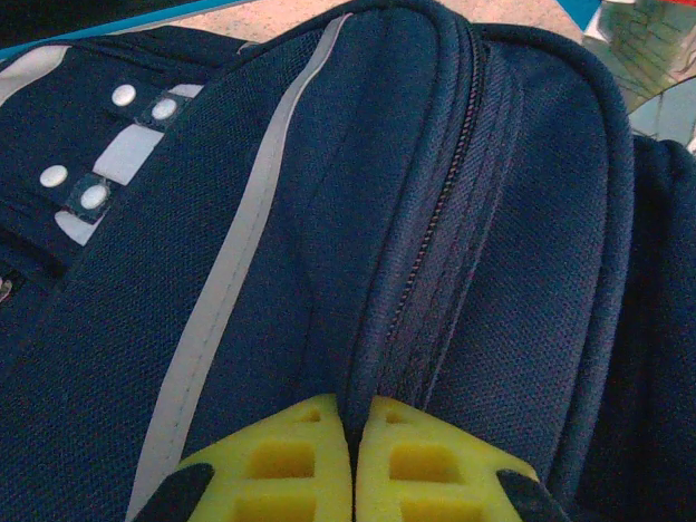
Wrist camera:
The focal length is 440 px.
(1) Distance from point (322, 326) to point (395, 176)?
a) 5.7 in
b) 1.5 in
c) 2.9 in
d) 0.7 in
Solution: b
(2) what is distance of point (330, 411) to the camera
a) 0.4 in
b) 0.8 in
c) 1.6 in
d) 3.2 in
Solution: d
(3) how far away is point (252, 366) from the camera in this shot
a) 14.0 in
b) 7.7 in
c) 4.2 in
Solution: c
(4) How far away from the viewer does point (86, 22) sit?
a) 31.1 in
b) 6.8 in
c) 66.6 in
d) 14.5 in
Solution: d
